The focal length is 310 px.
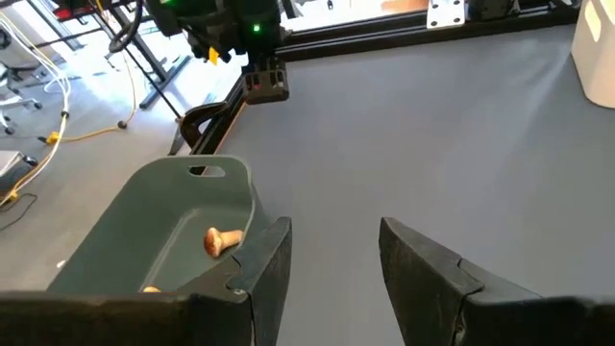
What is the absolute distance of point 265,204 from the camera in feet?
1.111

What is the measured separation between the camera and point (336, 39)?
19.73 inches

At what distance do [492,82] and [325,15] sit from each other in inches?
13.34

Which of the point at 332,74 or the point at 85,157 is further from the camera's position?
the point at 85,157

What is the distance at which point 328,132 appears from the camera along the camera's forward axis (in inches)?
15.19

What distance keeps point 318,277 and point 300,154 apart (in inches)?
6.17

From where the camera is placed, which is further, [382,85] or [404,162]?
[382,85]

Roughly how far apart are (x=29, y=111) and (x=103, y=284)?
3830 millimetres

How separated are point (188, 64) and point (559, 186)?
2.961 metres

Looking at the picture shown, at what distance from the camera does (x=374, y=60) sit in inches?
17.99

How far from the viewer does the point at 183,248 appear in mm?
328

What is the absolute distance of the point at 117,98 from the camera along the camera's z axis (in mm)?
2687

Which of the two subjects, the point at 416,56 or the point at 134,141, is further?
the point at 134,141

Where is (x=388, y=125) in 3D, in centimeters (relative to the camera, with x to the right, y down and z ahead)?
(9.1, -5.9, 36.2)

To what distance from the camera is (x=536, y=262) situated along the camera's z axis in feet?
0.742

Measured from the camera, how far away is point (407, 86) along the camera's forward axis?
1.304 feet

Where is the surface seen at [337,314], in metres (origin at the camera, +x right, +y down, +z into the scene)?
(0.021, 0.109, 0.243)

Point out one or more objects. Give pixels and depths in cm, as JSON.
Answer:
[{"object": "grey-teal bin", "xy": [164, 226], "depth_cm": 33.9}]
